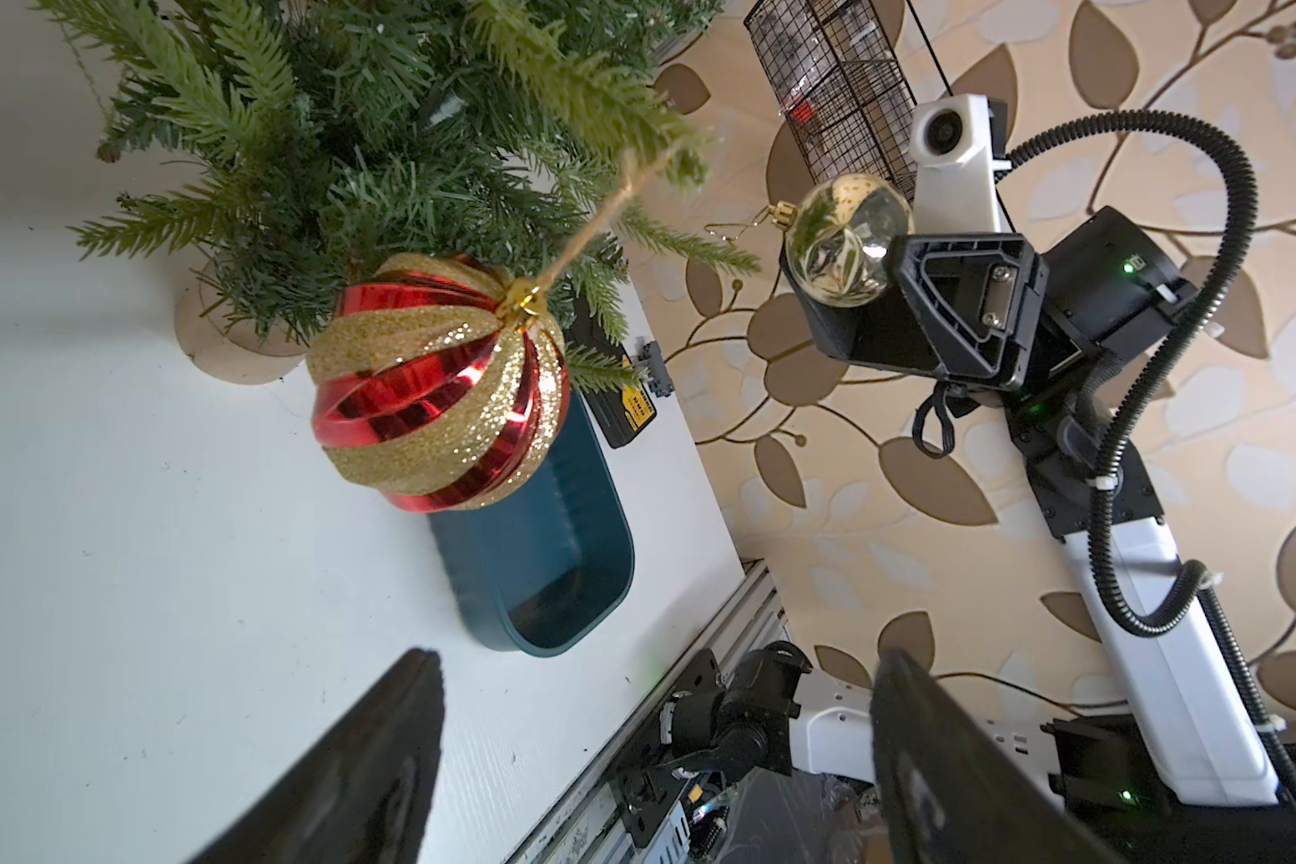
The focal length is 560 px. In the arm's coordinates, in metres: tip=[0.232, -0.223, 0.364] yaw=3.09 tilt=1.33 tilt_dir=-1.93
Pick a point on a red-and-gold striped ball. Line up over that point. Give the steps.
Red-and-gold striped ball: at (436, 371)
Going straight down, the gripper lands at: (80, 808)
Gap right in the picture ≈ -0.030 m (measured in the arm's xy plane; from this camera angle, the point appears right of the landing spot)
Gap up in the picture ≈ 0.073 m
Picture right, in the arm's axes = (cos(yaw), sin(yaw)) = (cos(3.09), sin(3.09)) = (-0.999, 0.052)
Picture up, in the arm's axes = (-sin(yaw), cos(yaw)) = (-0.052, -0.999)
Move = gap right · picture right + gap up · picture up = -0.030 · (-0.999, 0.052) + 0.073 · (-0.052, -0.999) = (0.026, -0.074) m
Goal = tip + move = (0.232, -0.223) + (0.026, -0.074) = (0.258, -0.297) m
Distance to move = √(0.026² + (-0.074)²) = 0.078 m
Lined up before moving (within 0.02 m)? 0.078 ≥ 0.02, so no
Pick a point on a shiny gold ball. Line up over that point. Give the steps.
Shiny gold ball: at (853, 214)
Going straight down, the gripper lands at: (80, 808)
Gap right in the picture ≈ 0.091 m
Gap up in the picture ≈ 0.191 m
Picture right, in the arm's axes = (cos(yaw), sin(yaw)) = (cos(3.09), sin(3.09)) = (-0.999, 0.052)
Picture up, in the arm's axes = (-sin(yaw), cos(yaw)) = (-0.052, -0.999)
Move = gap right · picture right + gap up · picture up = 0.091 · (-0.999, 0.052) + 0.191 · (-0.052, -0.999) = (-0.101, -0.186) m
Goal = tip + move = (0.232, -0.223) + (-0.101, -0.186) = (0.131, -0.409) m
Distance to move = √((-0.101)² + (-0.186)²) = 0.212 m
Lined up before moving (within 0.02 m)? 0.212 ≥ 0.02, so no
